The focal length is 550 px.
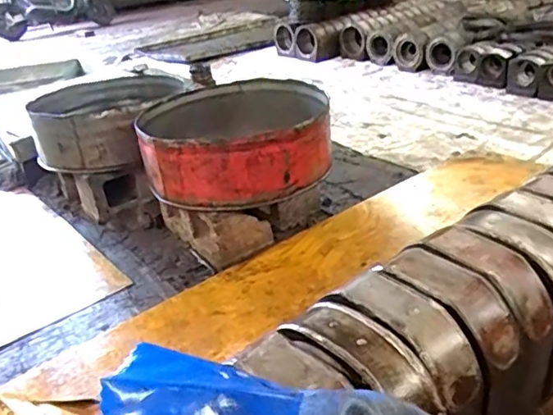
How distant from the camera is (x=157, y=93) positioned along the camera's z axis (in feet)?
6.56

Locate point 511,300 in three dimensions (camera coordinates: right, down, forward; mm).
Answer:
(378, 150, 894)

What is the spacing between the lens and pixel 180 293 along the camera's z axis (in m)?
1.39

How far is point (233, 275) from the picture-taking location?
144.4 cm

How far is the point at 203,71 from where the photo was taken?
7.765 feet

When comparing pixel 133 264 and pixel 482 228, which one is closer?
pixel 482 228

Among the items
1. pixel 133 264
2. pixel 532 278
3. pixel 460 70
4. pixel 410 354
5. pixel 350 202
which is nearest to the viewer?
pixel 410 354

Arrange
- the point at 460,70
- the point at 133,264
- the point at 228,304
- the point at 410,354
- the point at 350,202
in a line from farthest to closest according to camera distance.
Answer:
the point at 460,70 → the point at 350,202 → the point at 133,264 → the point at 228,304 → the point at 410,354

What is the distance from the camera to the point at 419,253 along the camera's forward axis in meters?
0.96

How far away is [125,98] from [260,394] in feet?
5.80

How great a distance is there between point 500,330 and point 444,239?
19.1cm

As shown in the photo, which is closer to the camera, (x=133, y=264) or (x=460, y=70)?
(x=133, y=264)

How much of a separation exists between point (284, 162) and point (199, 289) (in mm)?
389

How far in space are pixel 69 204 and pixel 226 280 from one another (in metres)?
0.73

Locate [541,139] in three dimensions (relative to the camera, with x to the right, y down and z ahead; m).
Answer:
(0.992, -0.253, 2.081)

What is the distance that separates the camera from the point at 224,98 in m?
1.69

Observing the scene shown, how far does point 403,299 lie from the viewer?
2.830 feet

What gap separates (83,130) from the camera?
158.5cm

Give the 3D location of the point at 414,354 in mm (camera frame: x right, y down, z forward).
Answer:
(198, 211, 793)

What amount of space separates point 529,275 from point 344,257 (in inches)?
25.06

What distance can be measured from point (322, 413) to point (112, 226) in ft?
5.03

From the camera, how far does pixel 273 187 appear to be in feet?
4.67

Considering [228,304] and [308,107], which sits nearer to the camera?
[228,304]
